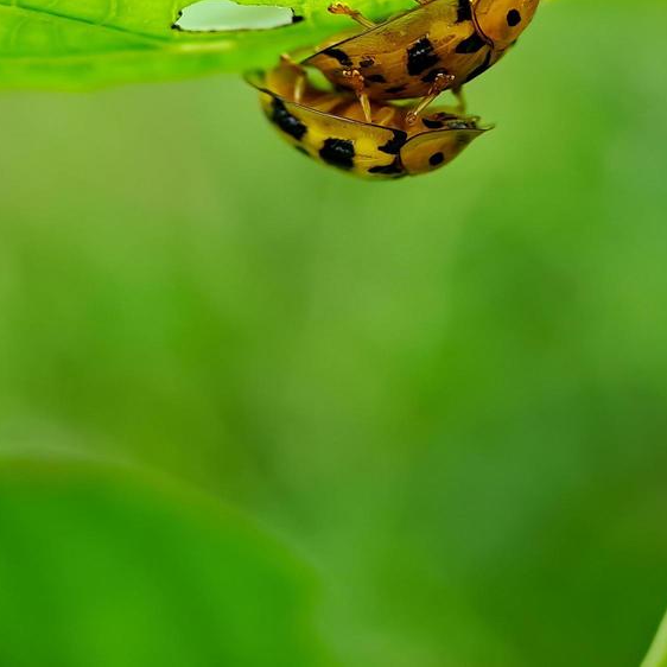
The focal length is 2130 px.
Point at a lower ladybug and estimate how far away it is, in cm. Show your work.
Pixel: (355, 131)
Endpoints: (246, 78), (463, 150)
Size in the image = √((463 − 246)² + (150 − 78)²) = 229 px
Physical size ≈ 1.2 cm
Distance from the camera = focal length × physical size ÷ size in the image = 2130 × 1.2 ÷ 229 = 11.2 cm
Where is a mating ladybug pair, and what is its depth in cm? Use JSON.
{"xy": [402, 76], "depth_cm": 10.8}
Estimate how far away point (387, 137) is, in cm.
11.1
